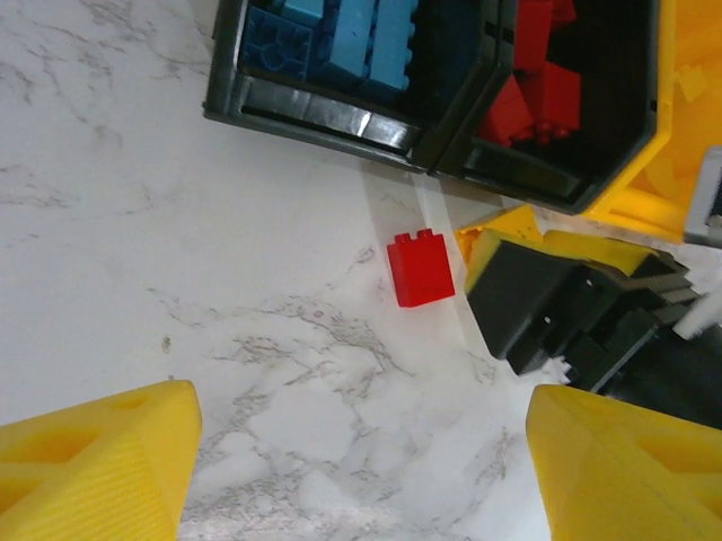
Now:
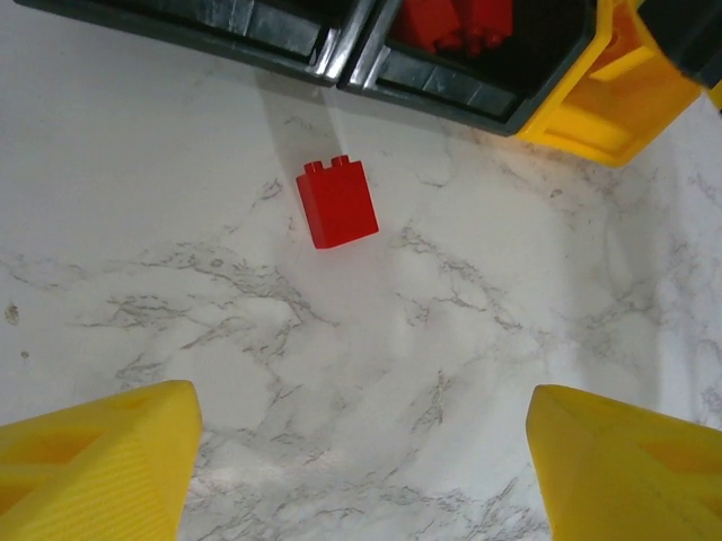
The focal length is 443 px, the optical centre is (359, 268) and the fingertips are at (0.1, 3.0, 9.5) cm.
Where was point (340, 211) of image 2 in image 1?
[422, 275]
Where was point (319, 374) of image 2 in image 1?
[395, 419]
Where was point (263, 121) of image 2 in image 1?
[363, 198]
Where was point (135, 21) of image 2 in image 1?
[280, 128]
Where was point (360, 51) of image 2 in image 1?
[447, 145]
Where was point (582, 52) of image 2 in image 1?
[644, 146]
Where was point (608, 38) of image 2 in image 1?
[669, 136]
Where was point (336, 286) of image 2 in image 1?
[415, 341]
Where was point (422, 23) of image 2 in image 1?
[500, 123]
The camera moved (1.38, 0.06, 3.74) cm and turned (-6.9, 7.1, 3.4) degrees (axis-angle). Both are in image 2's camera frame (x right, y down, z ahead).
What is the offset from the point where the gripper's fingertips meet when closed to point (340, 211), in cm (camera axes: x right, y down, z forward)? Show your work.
Match in image 1: (422, 275)
Lens distortion: small
Without the rotation = (422, 275) rotated by (6.9, -7.1, -3.4) degrees = (366, 220)
Shift in x = 366 − 340 = 26 px
Pixels from centre = 366 − 359 = 7 px
Depth = (focal length × move right − pixels from centre × move ahead) ÷ shift = (443 × 1.38 − 7 × 3.74) ÷ 26 = (611.34 − 26.18) ÷ 26 = 585.16 ÷ 26 = 22.5 cm
Right of the camera = (x − centre x) × depth ÷ focal length = (340 − 359) × 22.5 ÷ 443 = -1.0 cm
Down from the camera = (y − centre y) × depth ÷ focal length = (211 − 268) × 22.5 ÷ 443 = -2.9 cm
From the fingertips = (right, down, depth) − fingertips = (-1.0, -2.9, 22.5) − (0.1, 3.0, 9.5) = (-1.1, -5.9, 13.0) cm
Between the fingers? no
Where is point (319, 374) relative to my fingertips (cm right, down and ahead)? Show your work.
Match in image 1: (395, 419)
Lens distortion: small
Without the rotation = (395, 419) rotated by (6.9, -7.1, -3.4) degrees = (347, 360)
Shift in x = 347 − 319 = 28 px
Pixels from centre = 347 − 359 = -12 px
Depth = (focal length × move right − pixels from centre × move ahead) ÷ shift = (443 × 1.38 − (-12) × 3.74) ÷ 28 = (611.34 − (-44.88)) ÷ 28 = 656.22 ÷ 28 = 23.4 cm
Right of the camera = (x − centre x) × depth ÷ focal length = (319 − 359) × 23.4 ÷ 443 = -2.1 cm
Down from the camera = (y − centre y) × depth ÷ focal length = (374 − 268) × 23.4 ÷ 443 = 5.6 cm
From the fingertips = (right, down, depth) − fingertips = (-2.1, 5.6, 23.4) − (0.1, 3.0, 9.5) = (-2.2, 2.6, 13.9) cm
Between the fingers? no
